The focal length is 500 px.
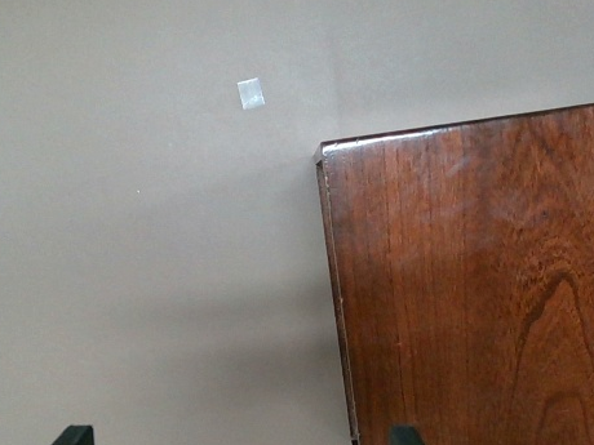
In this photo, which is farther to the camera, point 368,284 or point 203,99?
point 203,99

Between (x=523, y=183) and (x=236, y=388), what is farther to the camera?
(x=236, y=388)

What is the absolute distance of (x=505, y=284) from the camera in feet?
1.18

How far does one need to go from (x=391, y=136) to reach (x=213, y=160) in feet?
0.85

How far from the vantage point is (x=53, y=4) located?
539 millimetres

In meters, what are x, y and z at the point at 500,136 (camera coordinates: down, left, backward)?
(-0.058, -0.138, -0.349)

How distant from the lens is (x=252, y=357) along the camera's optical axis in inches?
22.66

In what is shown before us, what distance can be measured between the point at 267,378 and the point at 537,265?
0.34m

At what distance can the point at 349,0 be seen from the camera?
1.777 ft

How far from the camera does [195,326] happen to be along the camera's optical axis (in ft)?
1.88

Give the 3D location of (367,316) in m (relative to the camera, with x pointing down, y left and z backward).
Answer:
(0.068, -0.050, -0.360)

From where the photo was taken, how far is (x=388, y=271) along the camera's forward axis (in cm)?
35.7

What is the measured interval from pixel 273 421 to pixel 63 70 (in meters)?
0.47

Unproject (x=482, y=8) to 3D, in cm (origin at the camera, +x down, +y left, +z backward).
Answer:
(-22.4, -19.4, -54.4)

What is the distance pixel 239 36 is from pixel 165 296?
0.30 m

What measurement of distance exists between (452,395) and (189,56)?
1.392 ft

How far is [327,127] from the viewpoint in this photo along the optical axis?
553 mm

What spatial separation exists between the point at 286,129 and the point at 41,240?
0.31 meters

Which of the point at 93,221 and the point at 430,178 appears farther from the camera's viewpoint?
the point at 93,221

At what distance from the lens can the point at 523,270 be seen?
0.36m

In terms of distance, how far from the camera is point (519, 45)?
0.55m
